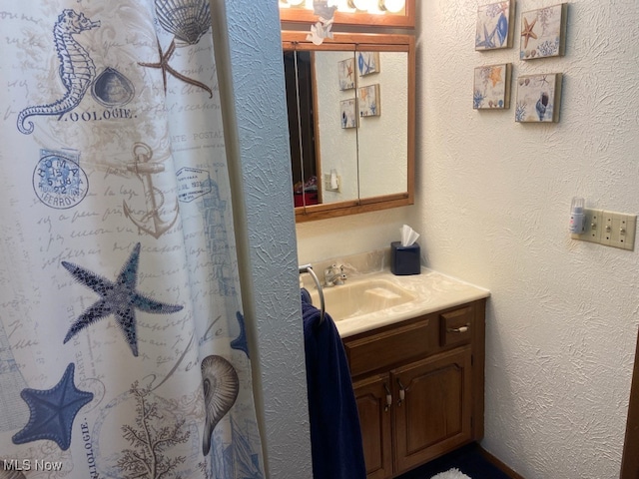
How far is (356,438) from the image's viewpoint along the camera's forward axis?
4.02 ft

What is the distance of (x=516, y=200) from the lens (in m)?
1.80

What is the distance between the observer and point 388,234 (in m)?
2.33

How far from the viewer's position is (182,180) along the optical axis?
0.89 metres

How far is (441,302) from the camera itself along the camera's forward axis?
1896mm

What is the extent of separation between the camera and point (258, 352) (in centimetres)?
100

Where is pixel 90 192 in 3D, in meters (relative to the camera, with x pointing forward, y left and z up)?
(0.79, 0.38, 0.08)

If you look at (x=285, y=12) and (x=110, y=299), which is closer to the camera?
(x=110, y=299)

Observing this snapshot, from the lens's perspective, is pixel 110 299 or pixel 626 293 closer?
pixel 110 299

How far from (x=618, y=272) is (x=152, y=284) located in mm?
1402

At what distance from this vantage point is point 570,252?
5.39 ft

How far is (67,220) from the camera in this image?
78 centimetres

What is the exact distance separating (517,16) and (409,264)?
1.08 metres

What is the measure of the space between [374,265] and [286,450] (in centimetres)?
132

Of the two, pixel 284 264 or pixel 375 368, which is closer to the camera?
pixel 284 264

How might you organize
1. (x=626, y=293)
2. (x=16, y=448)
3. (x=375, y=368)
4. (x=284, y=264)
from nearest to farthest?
(x=16, y=448), (x=284, y=264), (x=626, y=293), (x=375, y=368)

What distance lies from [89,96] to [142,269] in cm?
30

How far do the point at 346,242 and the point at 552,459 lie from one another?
3.87 ft

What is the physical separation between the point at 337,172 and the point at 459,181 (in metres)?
0.52

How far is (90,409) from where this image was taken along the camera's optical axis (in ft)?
2.75

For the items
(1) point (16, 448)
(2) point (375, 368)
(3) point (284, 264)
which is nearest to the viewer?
(1) point (16, 448)

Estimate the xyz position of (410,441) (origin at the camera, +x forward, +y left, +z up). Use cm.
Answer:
(196, -37, -82)

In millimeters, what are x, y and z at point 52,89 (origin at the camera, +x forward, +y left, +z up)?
(748, 413, 232)
